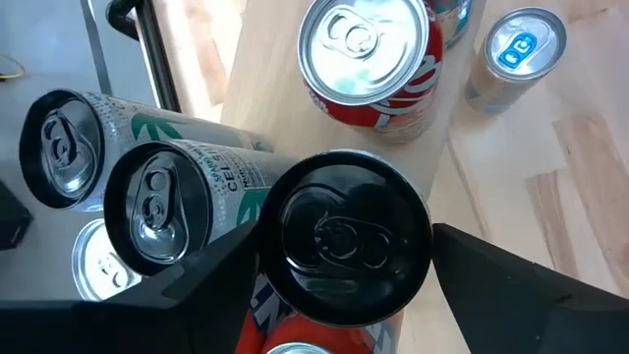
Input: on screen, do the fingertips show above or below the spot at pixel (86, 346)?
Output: Above.
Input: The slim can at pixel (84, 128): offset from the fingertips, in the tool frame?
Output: Left by 11.0 centimetres; up by 3.0 centimetres; forward by 3.7 centimetres.
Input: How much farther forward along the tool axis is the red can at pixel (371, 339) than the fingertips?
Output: Around 2.0 centimetres.
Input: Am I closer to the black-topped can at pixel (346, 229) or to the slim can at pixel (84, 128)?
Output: The black-topped can.
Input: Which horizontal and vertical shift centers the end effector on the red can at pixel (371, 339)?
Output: Right by 1.6 centimetres; down by 6.9 centimetres.
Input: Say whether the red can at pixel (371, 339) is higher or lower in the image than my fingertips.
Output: Lower.
